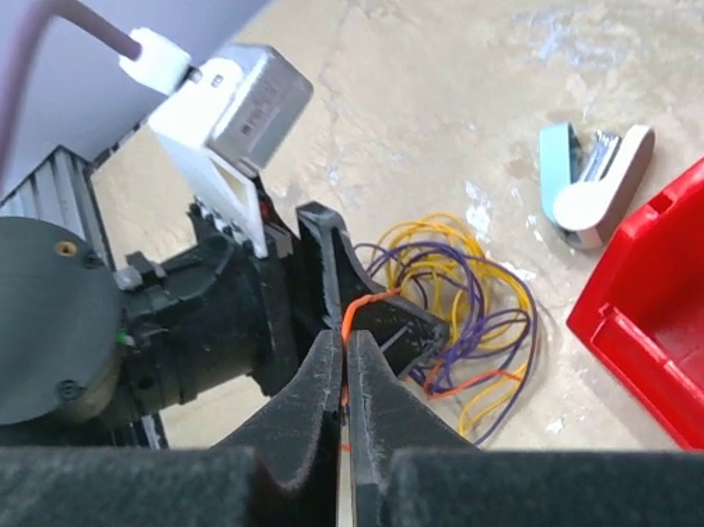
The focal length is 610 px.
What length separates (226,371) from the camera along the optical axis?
0.825 ft

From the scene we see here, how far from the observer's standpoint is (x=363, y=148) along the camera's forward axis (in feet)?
1.358

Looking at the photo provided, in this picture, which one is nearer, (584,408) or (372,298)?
(372,298)

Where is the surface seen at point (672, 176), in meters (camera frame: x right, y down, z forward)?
(0.162, -0.044, 0.307)

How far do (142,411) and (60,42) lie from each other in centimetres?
41.3

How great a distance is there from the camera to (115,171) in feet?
1.805

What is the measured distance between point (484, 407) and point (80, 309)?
21.8cm

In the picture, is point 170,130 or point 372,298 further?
point 372,298

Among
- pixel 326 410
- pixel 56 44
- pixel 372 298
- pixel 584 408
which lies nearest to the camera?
pixel 326 410

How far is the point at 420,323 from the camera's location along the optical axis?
29.8cm

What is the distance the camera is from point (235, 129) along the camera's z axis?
0.213 meters

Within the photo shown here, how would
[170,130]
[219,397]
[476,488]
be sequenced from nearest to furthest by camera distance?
[476,488] → [170,130] → [219,397]

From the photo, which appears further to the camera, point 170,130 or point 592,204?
point 592,204

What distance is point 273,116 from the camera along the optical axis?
0.221 m

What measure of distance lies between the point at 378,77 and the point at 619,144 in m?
0.183

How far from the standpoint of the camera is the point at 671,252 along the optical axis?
252 mm

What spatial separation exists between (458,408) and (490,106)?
0.184 meters

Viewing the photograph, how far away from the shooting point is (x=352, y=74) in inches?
17.41

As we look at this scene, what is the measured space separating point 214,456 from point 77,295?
146 mm

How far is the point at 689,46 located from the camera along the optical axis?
0.325m

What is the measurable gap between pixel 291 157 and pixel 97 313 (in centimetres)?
29.7

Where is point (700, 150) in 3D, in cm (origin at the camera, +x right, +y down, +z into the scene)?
(17.5, -5.7, 30.4)

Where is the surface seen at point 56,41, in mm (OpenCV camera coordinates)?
(-252, -189, 519)
